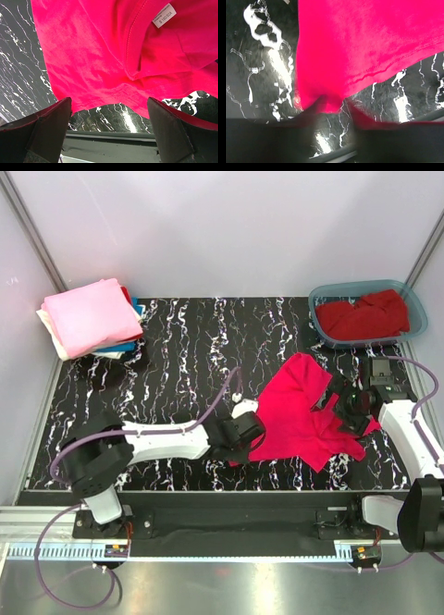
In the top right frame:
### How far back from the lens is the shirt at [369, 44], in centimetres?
14.3 centimetres.

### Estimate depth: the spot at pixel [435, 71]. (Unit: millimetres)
175 millimetres.

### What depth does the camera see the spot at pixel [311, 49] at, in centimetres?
13.2 centimetres.

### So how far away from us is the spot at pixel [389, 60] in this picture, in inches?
6.1 inches.

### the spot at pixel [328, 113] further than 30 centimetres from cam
No.

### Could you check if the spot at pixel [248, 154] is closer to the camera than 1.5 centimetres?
No.

